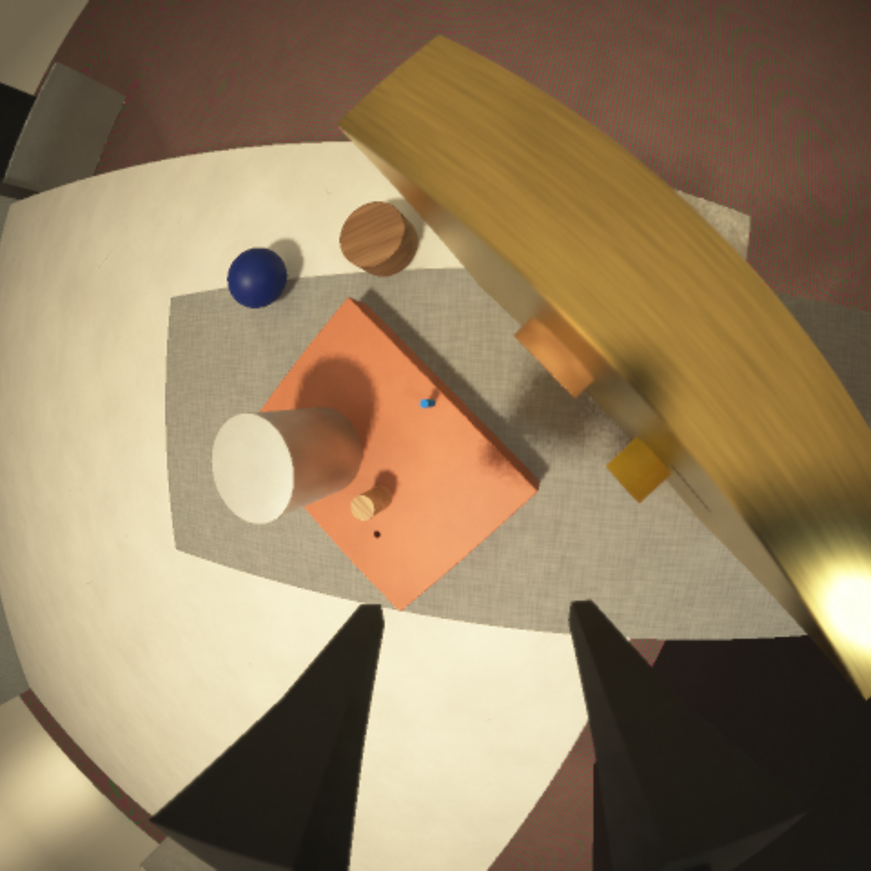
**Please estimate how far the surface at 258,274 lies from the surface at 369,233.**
7.2 centimeters

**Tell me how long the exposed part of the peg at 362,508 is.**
2.4 centimeters

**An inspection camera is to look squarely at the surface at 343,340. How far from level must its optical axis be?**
90 degrees

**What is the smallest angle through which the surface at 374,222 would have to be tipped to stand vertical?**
90 degrees

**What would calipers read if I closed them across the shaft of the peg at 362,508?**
1.3 centimeters

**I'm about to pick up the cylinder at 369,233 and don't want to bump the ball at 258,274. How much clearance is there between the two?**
4.5 centimeters

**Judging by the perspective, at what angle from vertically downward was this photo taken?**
18 degrees

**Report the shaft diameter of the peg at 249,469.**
4.9 centimeters

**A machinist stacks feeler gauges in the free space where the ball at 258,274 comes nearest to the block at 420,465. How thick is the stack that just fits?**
4.6 centimeters

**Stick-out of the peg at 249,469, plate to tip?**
6.6 centimeters

